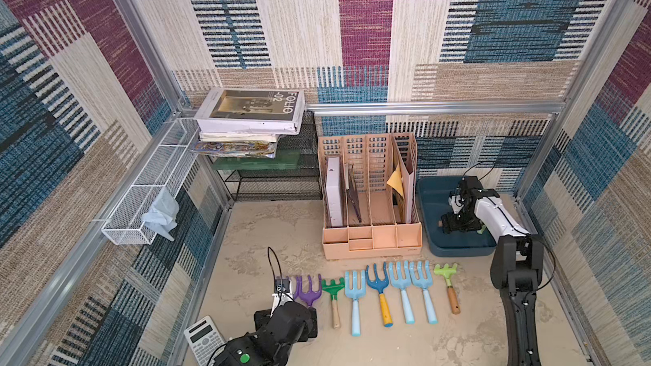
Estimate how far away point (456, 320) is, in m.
0.914
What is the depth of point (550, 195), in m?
1.088
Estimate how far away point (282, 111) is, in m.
0.849
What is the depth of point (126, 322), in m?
0.742
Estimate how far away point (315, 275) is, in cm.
101.1
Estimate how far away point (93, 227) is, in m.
0.636
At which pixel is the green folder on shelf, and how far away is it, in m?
(282, 160), 1.032 m
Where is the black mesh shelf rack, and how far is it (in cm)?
(294, 169), 96.8 cm
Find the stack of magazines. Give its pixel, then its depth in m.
(235, 144), 0.839 m
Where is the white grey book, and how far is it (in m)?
(334, 182), 0.984 m
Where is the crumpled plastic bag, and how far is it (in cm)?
(160, 218), 67.2 cm
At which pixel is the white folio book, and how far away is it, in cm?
(254, 111), 84.6 cm
